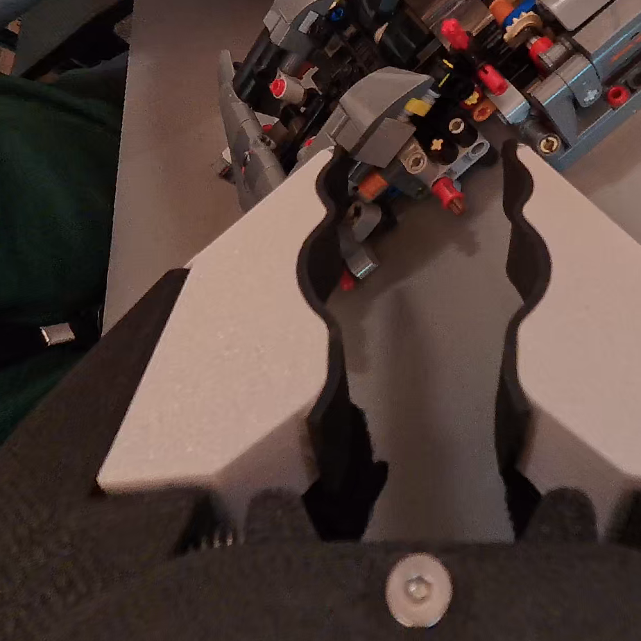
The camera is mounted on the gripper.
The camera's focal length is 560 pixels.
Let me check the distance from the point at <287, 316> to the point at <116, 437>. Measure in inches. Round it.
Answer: About 1 in, straight-line.
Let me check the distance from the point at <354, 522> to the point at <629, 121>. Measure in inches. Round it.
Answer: About 6 in, straight-line.
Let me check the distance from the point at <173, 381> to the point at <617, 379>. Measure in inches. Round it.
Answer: About 2 in, straight-line.
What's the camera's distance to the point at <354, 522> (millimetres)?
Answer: It's about 186 mm away.
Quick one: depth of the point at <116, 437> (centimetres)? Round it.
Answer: 8 cm or so.
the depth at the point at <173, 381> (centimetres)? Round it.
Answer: The point at <173, 381> sits about 8 cm away.
